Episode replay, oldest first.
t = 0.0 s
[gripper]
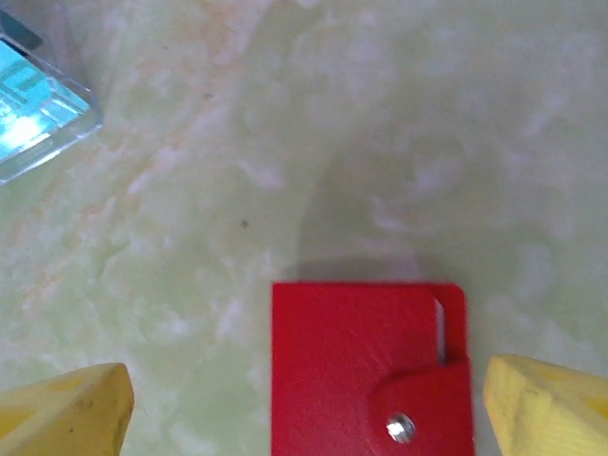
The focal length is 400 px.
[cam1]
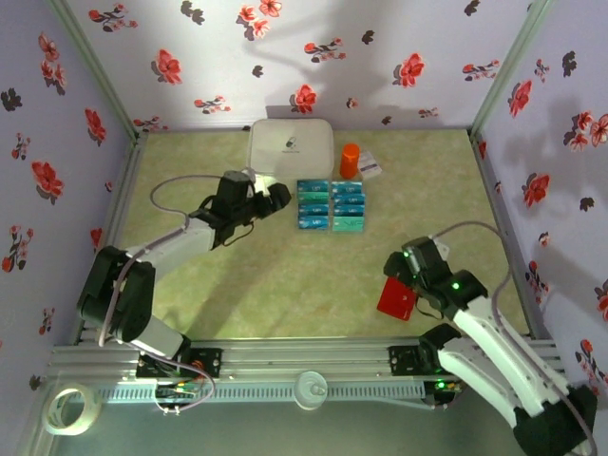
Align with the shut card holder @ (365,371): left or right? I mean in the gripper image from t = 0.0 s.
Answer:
right
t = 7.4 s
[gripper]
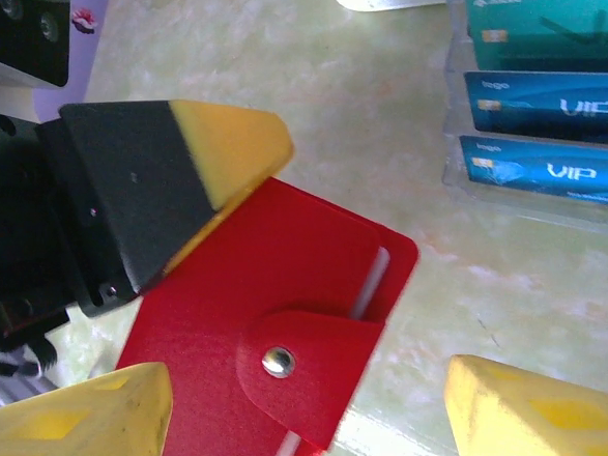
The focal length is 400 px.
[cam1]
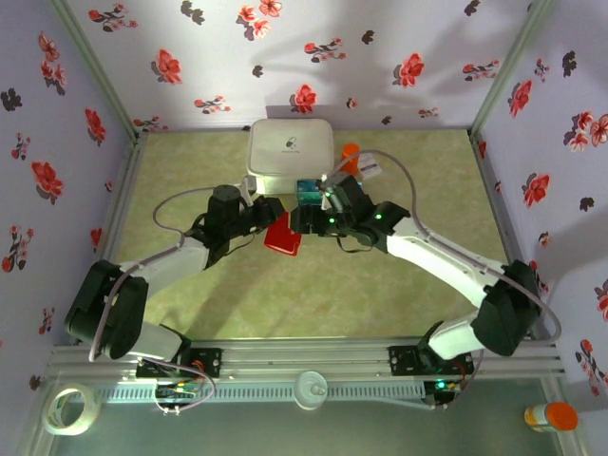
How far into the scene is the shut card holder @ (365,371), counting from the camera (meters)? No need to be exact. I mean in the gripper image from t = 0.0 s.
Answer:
0.16
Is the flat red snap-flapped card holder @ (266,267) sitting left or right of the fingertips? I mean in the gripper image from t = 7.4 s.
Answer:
left
